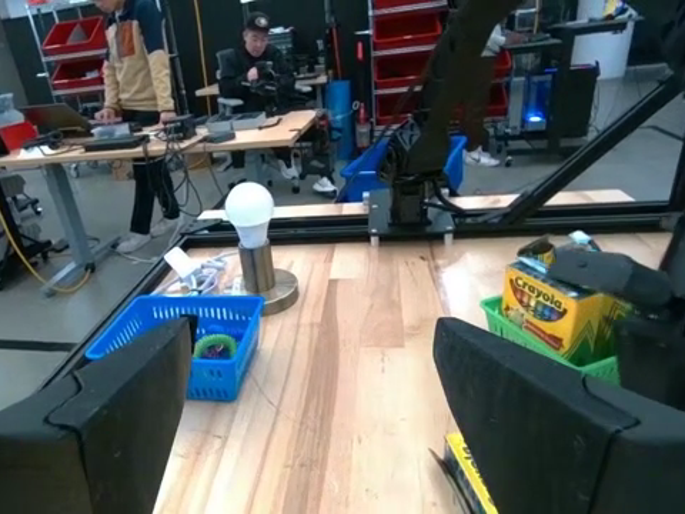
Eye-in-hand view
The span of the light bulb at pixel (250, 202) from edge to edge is five centimetres.
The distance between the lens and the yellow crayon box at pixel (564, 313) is twenty-nine centimetres.
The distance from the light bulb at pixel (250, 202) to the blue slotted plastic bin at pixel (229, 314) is thirteen centimetres.
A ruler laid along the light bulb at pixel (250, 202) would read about eight centimetres.
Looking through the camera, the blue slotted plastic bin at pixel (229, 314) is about fifty centimetres away.
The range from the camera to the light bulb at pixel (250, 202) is fifty-four centimetres.
